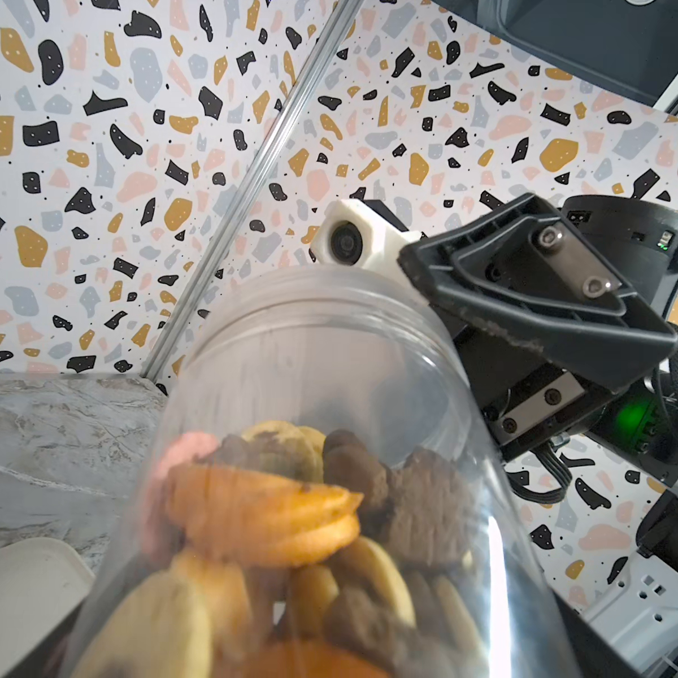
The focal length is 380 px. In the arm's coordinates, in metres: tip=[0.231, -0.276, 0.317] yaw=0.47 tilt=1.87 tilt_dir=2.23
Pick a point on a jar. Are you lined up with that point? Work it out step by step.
Jar: pixel (322, 544)
Where the gripper would land, going straight down: (325, 568)
Gap right in the image ≈ -0.016 m
Gap up in the image ≈ -0.038 m (measured in the arm's xy plane; from this camera angle, the point appears above the landing spot)
Image right, in the arm's axes = (cos(yaw), sin(yaw)) = (cos(0.47), sin(0.47)) = (0.892, 0.453)
Image up, in the arm's axes = (-sin(yaw), cos(yaw)) = (-0.453, 0.892)
Move = gap right · image right + gap up · image up = -0.016 · (0.892, 0.453) + (-0.038) · (-0.453, 0.892) = (0.003, -0.041) m
Goal = tip + move = (0.231, -0.276) + (0.003, -0.041) = (0.234, -0.317) m
Distance to move = √(0.003² + (-0.041)²) = 0.041 m
Lined up (within 0.02 m)? 0.041 ≥ 0.02, so no
